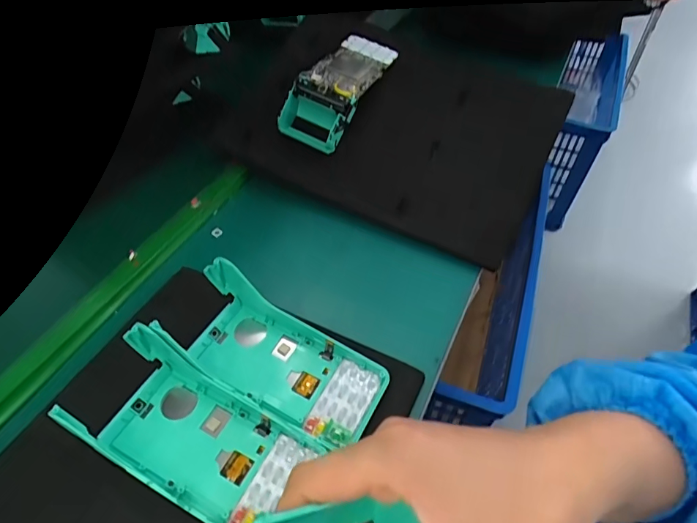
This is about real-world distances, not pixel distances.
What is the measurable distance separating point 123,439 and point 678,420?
346mm

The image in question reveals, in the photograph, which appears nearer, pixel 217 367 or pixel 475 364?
pixel 217 367

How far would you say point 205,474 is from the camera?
0.307 m

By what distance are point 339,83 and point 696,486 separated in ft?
1.421

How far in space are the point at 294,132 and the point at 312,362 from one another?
0.259 meters

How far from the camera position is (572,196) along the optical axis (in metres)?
1.522

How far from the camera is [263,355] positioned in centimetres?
36.8

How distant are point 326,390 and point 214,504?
0.105m

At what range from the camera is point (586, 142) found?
1282 millimetres

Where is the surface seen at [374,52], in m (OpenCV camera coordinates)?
(0.030, -0.243, 0.524)

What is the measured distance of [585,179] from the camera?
4.883 feet

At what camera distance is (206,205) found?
0.466 metres

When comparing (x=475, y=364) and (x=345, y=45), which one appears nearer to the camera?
(x=345, y=45)

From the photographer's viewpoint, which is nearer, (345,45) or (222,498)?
(222,498)

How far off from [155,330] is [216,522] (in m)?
0.132

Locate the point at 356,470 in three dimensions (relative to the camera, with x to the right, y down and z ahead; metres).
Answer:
(0.003, 0.084, 0.182)

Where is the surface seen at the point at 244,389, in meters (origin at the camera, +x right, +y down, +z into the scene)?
(-0.079, 0.097, 0.344)

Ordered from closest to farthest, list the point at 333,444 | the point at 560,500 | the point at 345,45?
the point at 560,500 < the point at 333,444 < the point at 345,45

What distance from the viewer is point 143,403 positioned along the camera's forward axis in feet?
1.105

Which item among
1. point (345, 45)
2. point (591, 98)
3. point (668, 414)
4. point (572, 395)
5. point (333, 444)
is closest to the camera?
point (668, 414)

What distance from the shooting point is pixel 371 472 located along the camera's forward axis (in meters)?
0.181

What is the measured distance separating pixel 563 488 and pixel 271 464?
0.635 feet

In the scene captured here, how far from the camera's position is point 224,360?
0.359m
